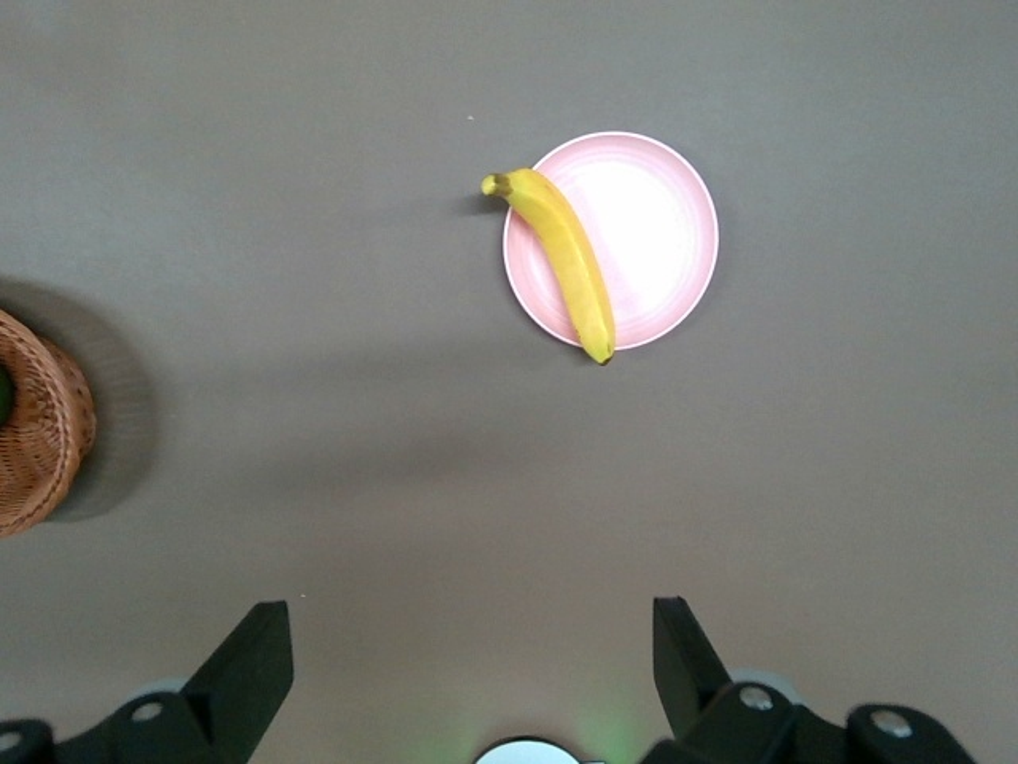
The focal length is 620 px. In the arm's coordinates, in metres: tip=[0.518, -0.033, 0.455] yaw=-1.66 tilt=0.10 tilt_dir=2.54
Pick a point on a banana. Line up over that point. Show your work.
Banana: at (532, 194)
Spot straight below the gripper: (519, 352)
Offset right in the image ≈ 0.014 m
Offset up in the image ≈ 0.144 m
Image right, in the arm's axes = (cos(yaw), sin(yaw)) = (cos(-1.66), sin(-1.66)) = (-0.089, -0.996)
Image up, in the arm's axes = (-sin(yaw), cos(yaw)) = (0.996, -0.089)
Move = offset right * image right + offset up * image up = 0.014 * (-0.089, -0.996) + 0.144 * (0.996, -0.089) = (0.142, -0.027) m
New position = tip + move = (0.518, -0.033) + (0.142, -0.027) = (0.660, -0.060) m
Distance to move = sqrt(0.142^2 + (-0.027)^2) = 0.145 m
Lined up before moving (within 0.02 m)? 0.145 >= 0.02, so no
